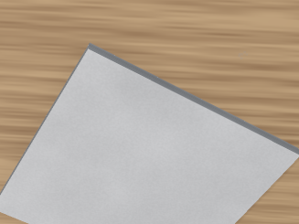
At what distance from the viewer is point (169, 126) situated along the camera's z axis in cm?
18.9

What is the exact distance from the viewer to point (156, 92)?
181 millimetres

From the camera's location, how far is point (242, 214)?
8.36 inches

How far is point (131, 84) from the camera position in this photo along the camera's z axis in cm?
18.0

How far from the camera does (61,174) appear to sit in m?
0.204

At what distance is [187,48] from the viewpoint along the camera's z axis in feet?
0.576
